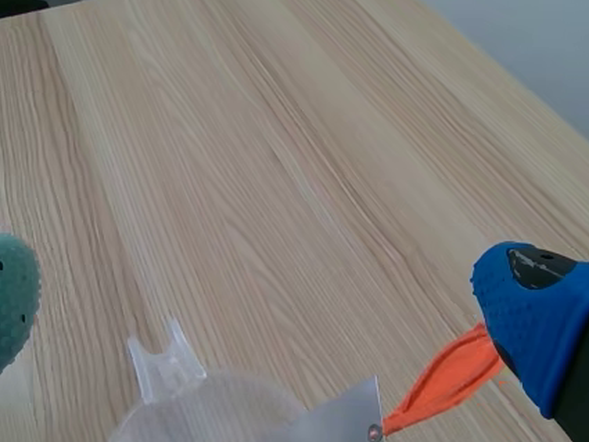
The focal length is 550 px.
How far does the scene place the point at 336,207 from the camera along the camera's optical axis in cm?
43.1

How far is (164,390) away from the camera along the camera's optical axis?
25.3 centimetres

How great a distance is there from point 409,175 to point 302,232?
108 mm

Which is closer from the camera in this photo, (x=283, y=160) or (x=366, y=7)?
(x=283, y=160)

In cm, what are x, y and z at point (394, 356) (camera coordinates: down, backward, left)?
(8.9, -34.8, -6.5)

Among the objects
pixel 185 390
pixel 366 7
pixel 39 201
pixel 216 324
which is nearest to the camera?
pixel 185 390

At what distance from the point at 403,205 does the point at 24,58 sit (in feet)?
1.35

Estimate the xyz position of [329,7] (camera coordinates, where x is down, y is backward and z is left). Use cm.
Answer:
(-24.1, -62.0, -3.9)

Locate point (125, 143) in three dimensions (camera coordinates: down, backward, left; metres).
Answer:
(-0.067, -0.479, 0.147)

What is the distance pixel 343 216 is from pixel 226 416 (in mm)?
200

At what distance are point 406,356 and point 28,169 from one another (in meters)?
0.34

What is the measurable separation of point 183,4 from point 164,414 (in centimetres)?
50.4

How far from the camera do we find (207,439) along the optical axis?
0.943 feet

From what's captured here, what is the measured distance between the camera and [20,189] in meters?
0.44

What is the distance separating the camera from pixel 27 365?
345 mm

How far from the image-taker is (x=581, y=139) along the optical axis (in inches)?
19.00

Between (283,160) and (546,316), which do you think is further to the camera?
(283,160)

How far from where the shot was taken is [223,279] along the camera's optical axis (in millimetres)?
388

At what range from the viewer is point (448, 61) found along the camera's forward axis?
55.6 centimetres

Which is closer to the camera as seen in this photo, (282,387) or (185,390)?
(185,390)

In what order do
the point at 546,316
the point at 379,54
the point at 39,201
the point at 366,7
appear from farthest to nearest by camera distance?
the point at 366,7 → the point at 379,54 → the point at 39,201 → the point at 546,316

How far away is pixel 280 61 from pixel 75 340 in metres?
0.34

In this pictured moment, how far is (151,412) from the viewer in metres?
0.25
